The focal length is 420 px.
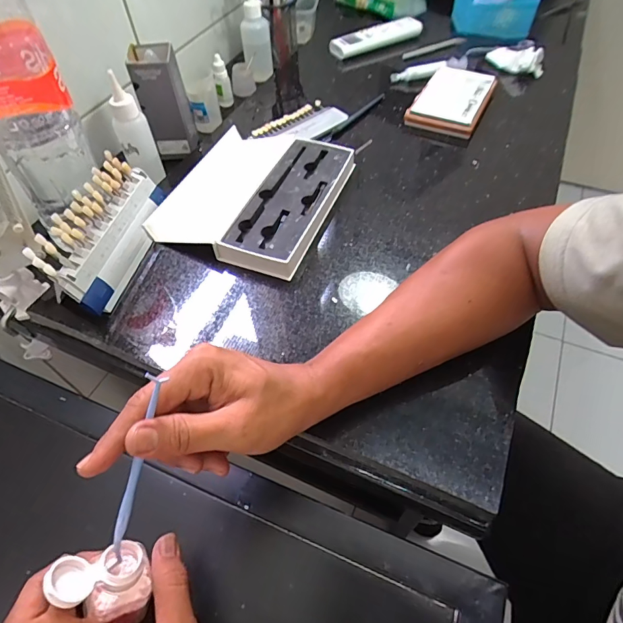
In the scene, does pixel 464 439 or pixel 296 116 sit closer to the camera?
pixel 464 439

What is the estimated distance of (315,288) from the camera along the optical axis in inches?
17.02

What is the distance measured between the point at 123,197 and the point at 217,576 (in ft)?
1.25

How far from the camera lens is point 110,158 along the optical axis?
447 millimetres

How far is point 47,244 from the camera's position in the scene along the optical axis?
1.236 ft

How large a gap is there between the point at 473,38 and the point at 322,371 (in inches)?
27.87

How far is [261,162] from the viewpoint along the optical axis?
23.81 inches

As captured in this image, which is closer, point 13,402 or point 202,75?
point 13,402

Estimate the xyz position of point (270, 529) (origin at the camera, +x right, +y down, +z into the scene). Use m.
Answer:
(-0.036, 0.191, 0.368)

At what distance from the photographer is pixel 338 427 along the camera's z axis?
1.131 ft

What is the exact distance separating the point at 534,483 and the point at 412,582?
0.820ft

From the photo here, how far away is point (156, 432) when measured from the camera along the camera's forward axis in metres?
0.25

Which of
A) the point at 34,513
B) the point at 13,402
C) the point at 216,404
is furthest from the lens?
the point at 13,402

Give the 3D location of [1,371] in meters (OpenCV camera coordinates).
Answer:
(-0.344, 0.066, 0.466)

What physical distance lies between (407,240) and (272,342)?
0.19 metres

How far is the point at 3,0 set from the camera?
32.2 cm

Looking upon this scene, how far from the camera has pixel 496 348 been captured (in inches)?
14.38

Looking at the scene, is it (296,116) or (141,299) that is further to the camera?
(296,116)

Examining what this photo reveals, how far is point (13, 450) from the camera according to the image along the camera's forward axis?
417 millimetres

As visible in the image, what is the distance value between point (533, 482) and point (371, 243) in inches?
13.71

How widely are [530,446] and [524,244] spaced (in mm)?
331

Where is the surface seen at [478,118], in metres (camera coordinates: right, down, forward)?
(0.221, -0.256, 0.555)

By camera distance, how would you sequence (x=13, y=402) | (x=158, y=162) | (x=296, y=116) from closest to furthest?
(x=13, y=402)
(x=158, y=162)
(x=296, y=116)
